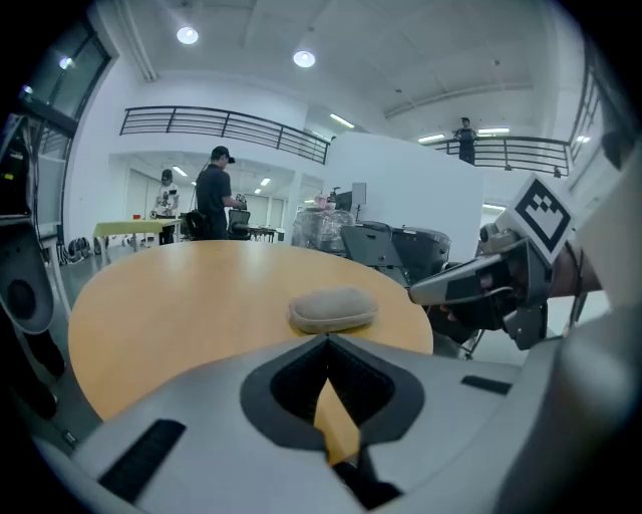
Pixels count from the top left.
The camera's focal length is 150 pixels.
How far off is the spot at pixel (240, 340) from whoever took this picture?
0.18 metres
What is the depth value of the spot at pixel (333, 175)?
3.69 metres
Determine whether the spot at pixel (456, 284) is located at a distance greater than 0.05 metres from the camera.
yes
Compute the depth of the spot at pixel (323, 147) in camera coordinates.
4.01 metres
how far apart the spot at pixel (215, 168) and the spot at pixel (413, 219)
2.59 metres
